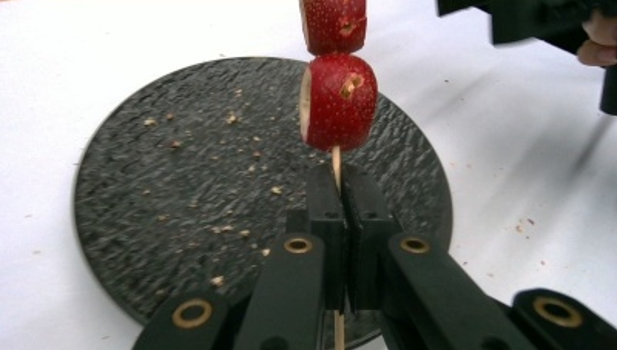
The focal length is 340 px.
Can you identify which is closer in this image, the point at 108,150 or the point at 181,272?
the point at 181,272

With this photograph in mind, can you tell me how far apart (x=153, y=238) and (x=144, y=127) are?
76 millimetres

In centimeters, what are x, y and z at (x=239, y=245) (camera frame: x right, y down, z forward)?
(-3.5, 3.6, 17.2)

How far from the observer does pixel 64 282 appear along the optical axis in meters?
0.157

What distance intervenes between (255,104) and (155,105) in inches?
2.60

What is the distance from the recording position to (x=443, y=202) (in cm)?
19.6

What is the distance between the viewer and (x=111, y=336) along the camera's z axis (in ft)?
0.483

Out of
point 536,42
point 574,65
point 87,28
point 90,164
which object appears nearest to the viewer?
point 90,164

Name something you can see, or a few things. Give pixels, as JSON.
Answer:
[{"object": "wooden skewer", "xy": [335, 162]}]

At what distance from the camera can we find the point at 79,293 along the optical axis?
0.156 metres

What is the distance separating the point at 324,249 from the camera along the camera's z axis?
0.071 metres

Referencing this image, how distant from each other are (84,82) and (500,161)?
320 millimetres

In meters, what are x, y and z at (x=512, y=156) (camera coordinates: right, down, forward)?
(0.161, -0.015, 0.265)

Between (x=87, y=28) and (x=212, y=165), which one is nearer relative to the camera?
(x=212, y=165)

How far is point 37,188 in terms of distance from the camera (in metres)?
0.185

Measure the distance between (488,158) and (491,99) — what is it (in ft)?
0.272

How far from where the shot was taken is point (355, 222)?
0.079m

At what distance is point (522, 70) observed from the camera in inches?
13.91
